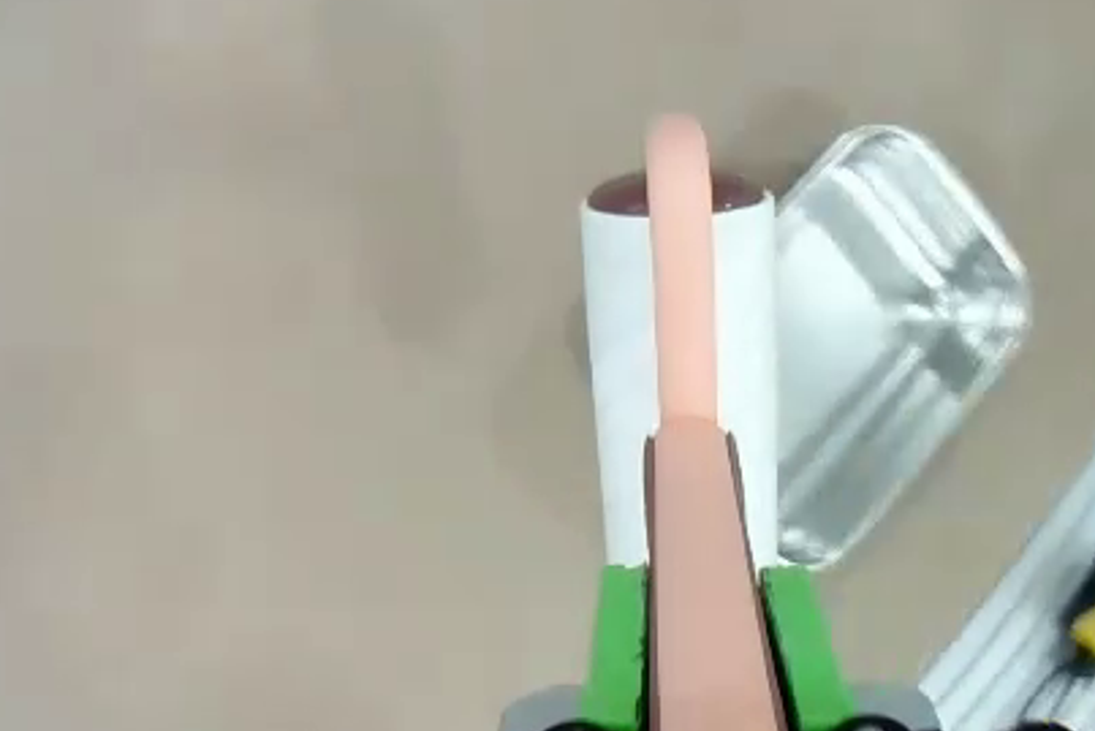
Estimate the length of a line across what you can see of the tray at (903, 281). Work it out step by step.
Real size ≈ 16.0 cm
Edges: (903, 129), (903, 487)
Size in the image = 487 - 129 = 358 px
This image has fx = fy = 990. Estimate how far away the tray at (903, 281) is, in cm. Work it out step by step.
Depth = focal length * real size / size in the image = 990 * 16.0 / 358 = 44.2 cm
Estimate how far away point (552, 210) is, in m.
0.43
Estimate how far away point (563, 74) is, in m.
0.42
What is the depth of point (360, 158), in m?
0.39
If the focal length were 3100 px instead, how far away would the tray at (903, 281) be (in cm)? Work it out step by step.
Depth = focal length * real size / size in the image = 3100 * 16.0 / 358 = 138.5 cm
